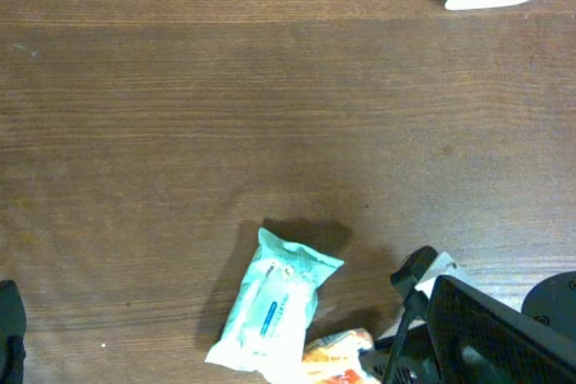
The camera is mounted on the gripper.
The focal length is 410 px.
**the move, not forward, that aims the claw at the packet seen at <260, 345>? (Unit: cm) Format: JSON Use signs: + is right and down.**
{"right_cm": 2.7, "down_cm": 22.5}

**How far past the fingertips, in the pointing direction, is the packet seen at <260, 345>? (Unit: cm) Format: JSON**
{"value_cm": 17.1}

